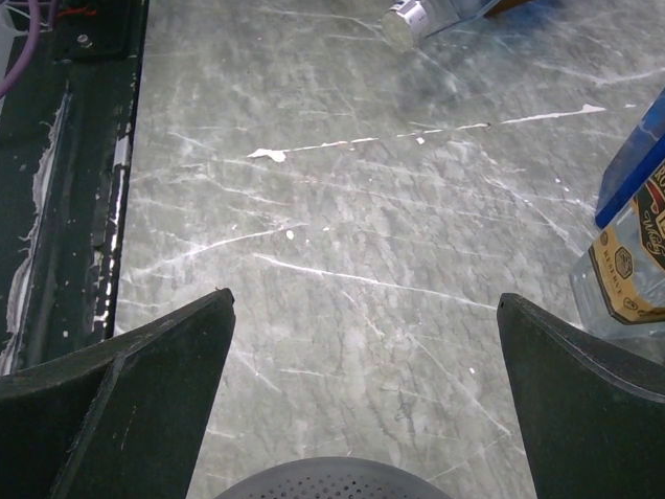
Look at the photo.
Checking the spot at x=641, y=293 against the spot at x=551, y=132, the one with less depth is the spot at x=641, y=293.
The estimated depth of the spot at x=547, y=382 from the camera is 0.100 m.
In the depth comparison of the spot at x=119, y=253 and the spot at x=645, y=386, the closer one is the spot at x=645, y=386.
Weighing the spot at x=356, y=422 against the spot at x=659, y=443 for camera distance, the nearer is the spot at x=659, y=443.
